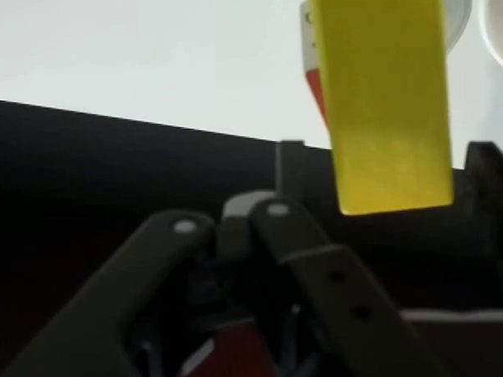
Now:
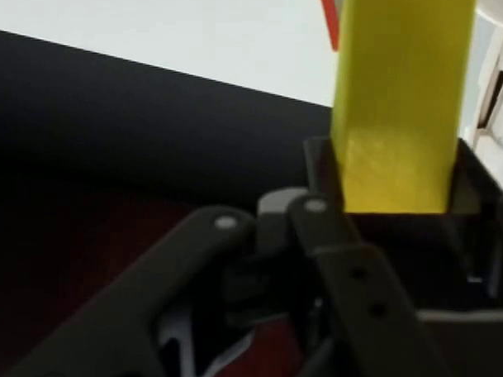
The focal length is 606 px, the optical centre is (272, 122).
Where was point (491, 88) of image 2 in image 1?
out of view
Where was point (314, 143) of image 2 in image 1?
moved
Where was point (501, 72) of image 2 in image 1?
out of view
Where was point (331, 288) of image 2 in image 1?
on the gripper
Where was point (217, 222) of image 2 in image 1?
on the gripper
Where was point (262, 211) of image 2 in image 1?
on the gripper
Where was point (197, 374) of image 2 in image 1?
on the gripper
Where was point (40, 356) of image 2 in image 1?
on the gripper
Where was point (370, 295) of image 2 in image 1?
on the gripper
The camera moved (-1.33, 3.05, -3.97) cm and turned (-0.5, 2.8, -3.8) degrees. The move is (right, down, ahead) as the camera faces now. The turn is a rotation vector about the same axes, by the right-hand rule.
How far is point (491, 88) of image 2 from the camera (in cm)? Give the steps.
Match in image 1: out of view, so can't triangulate
Estimated depth ≈ 38.3 cm
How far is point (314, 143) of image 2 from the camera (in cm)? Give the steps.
Match in image 1: it moved, so can't triangulate
Estimated depth ≈ 16.3 cm
